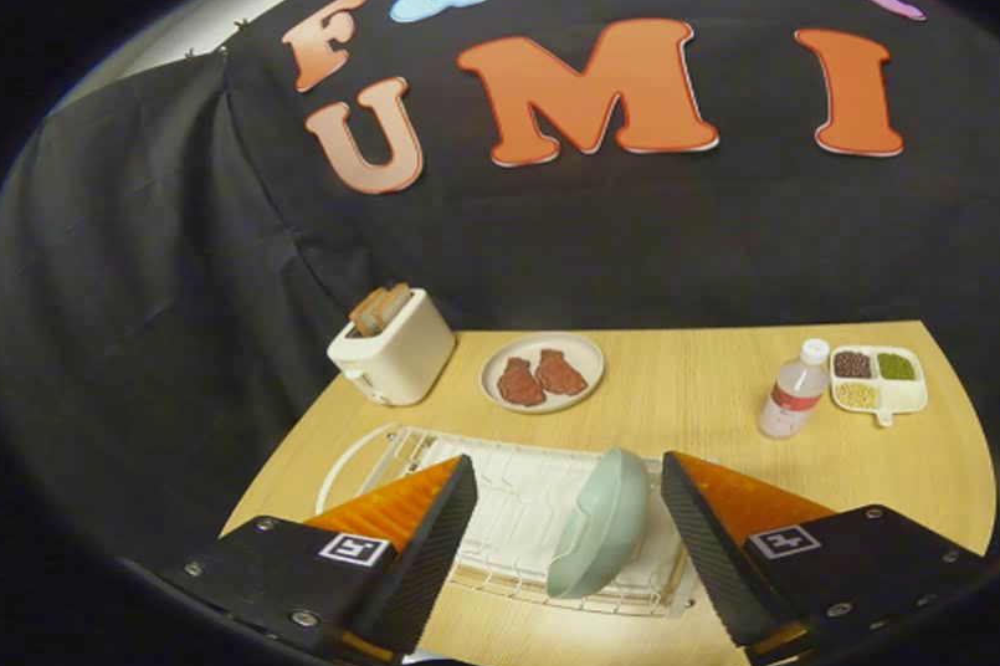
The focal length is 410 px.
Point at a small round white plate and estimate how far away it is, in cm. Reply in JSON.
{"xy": [583, 357], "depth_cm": 65.3}
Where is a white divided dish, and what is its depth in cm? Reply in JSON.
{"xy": [892, 390], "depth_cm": 42.5}
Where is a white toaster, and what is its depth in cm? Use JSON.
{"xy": [395, 359], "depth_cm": 59.9}
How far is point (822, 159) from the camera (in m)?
0.447
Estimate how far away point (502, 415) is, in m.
0.599
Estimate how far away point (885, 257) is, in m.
0.500
